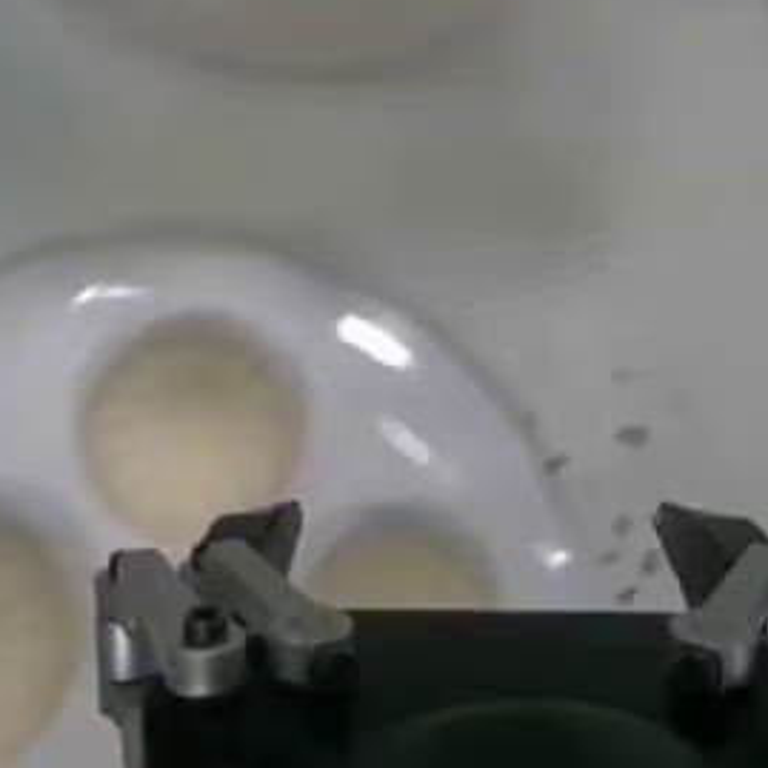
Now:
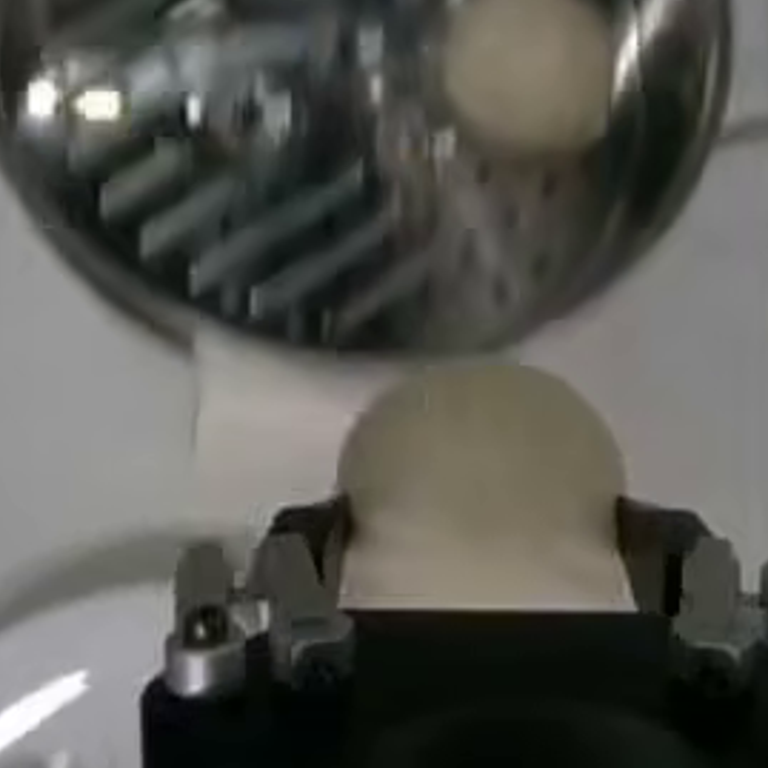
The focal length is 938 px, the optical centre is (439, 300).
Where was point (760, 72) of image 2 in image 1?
out of view
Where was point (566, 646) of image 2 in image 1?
on the gripper
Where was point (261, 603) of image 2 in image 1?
on the gripper
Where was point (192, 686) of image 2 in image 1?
on the gripper
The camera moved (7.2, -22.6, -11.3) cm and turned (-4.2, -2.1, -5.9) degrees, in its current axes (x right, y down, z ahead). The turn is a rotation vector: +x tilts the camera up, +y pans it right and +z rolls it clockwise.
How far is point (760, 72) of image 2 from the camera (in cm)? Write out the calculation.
Match in image 1: out of view, so can't triangulate
Depth by eye ≈ 63.2 cm
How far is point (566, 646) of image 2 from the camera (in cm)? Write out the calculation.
Match in image 1: it moves with the camera, so can't triangulate
Depth by eye ≈ 15.5 cm
